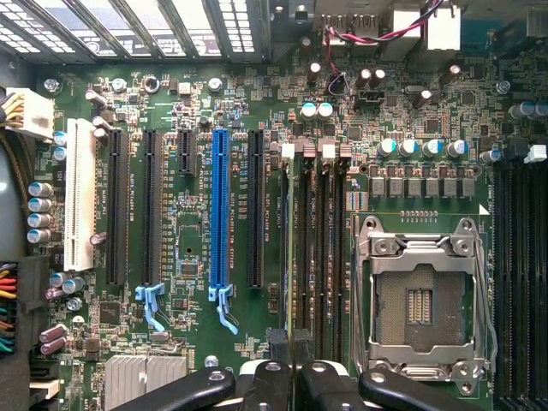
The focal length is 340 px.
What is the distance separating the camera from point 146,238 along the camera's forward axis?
199 millimetres

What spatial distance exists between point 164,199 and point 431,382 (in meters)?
0.193

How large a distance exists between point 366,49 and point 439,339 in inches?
6.85

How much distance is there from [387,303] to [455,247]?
5.1 centimetres

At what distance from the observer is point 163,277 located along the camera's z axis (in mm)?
202

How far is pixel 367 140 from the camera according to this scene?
0.202 m

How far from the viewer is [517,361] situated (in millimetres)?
194

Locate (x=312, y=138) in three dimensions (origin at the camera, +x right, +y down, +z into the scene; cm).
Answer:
(2.4, -4.3, 20.3)

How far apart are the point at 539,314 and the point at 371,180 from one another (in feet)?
0.415

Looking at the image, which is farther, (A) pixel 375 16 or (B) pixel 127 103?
(B) pixel 127 103

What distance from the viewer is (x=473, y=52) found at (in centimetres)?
20.1

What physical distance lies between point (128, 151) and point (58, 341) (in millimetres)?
120

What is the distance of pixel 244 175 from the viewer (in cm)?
20.3

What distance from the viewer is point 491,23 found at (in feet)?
0.623

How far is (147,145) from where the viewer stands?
198mm

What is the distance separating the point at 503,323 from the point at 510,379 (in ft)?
0.107

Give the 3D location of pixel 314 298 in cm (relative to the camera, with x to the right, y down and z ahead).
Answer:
(2.4, 5.2, 19.8)

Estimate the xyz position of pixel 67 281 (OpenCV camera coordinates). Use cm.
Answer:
(-12.1, 4.2, 19.5)

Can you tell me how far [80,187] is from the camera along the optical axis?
0.634ft
